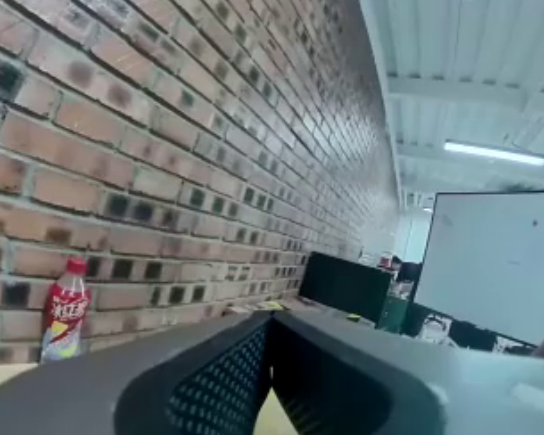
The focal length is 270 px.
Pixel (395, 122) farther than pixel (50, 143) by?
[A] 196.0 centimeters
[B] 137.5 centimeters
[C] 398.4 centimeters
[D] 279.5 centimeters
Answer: D
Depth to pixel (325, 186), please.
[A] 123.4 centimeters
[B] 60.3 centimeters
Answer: A
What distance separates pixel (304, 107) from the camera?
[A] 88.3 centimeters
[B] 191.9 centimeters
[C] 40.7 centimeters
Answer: A
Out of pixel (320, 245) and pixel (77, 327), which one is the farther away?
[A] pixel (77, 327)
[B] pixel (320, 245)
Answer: B
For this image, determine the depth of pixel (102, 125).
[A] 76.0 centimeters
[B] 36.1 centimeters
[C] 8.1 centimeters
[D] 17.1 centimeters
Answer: B
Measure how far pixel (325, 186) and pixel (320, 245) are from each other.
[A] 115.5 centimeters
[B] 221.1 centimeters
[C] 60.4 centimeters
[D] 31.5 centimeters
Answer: D
